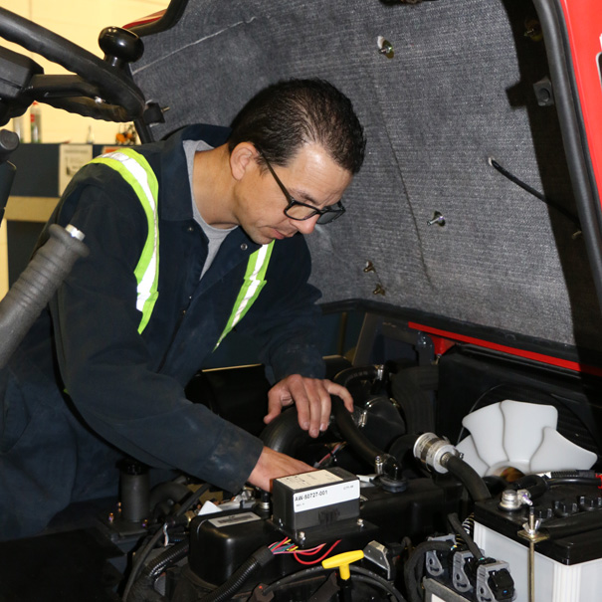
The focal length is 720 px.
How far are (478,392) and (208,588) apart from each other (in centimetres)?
65

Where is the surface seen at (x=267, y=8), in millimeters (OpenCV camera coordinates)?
(-63, -546, 1348)

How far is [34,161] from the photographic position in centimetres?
349

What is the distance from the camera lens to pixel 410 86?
48.5 inches

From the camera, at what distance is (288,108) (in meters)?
1.39

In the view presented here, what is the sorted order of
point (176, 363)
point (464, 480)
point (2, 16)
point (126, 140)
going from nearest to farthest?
1. point (2, 16)
2. point (464, 480)
3. point (176, 363)
4. point (126, 140)

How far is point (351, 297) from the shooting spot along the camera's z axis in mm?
1891

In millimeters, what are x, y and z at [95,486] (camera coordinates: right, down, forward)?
(-451, 405, 1581)

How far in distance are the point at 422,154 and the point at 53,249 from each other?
0.81 m

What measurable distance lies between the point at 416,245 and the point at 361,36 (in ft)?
1.54

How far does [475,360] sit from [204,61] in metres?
0.83

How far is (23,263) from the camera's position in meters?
3.86

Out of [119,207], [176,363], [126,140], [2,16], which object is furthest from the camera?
[126,140]

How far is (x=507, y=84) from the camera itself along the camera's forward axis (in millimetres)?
1068

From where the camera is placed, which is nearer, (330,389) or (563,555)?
(563,555)

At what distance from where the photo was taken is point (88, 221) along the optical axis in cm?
127

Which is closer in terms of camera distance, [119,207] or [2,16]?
[2,16]

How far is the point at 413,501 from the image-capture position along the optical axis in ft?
3.67

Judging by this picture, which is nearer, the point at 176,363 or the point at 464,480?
the point at 464,480

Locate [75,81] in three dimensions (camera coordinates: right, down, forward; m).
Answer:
(-0.25, -0.24, 0.79)

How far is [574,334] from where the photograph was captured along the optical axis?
1.28m

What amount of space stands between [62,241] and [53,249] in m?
0.01

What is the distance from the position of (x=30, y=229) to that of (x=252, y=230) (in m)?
2.69
